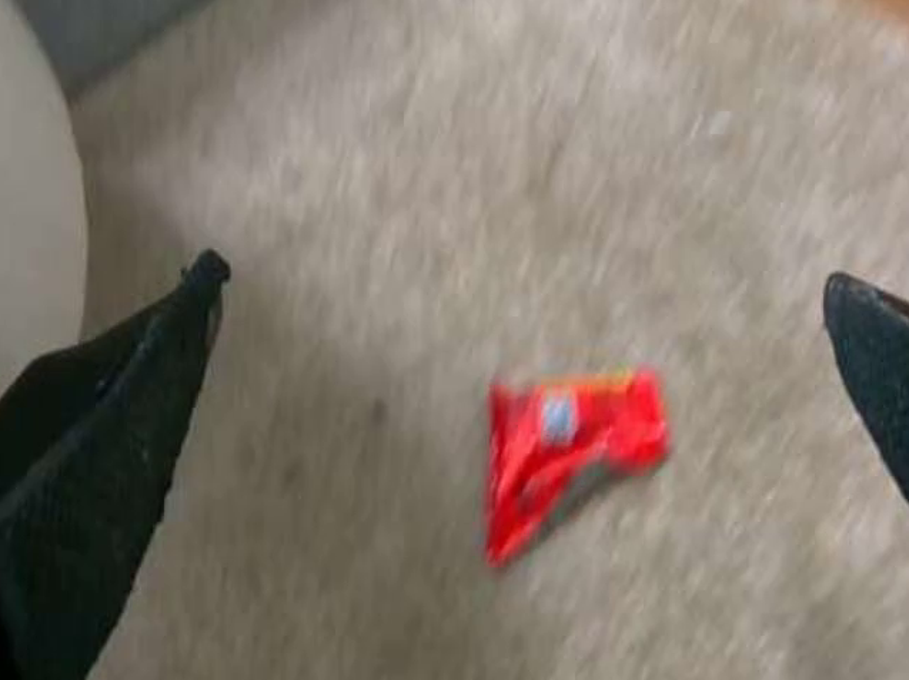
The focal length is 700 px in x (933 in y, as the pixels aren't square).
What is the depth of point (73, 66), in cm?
37.4
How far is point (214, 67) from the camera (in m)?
0.39
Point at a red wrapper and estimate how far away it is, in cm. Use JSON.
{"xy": [565, 451], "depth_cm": 25.9}
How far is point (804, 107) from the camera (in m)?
0.34
